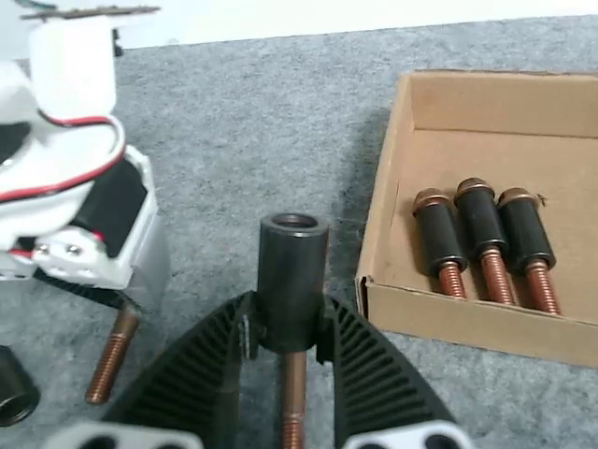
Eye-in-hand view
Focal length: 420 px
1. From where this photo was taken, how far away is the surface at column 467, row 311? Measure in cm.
About 16 cm from the camera.
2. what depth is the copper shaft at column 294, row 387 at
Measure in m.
Close to 0.17 m.
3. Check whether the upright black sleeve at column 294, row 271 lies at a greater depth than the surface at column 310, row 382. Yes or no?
no
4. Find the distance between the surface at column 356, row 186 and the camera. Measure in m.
Depth: 0.25 m.
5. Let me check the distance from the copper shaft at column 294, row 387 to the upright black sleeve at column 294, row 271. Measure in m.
Estimated: 0.08 m.
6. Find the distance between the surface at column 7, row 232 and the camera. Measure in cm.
It's 12 cm away.
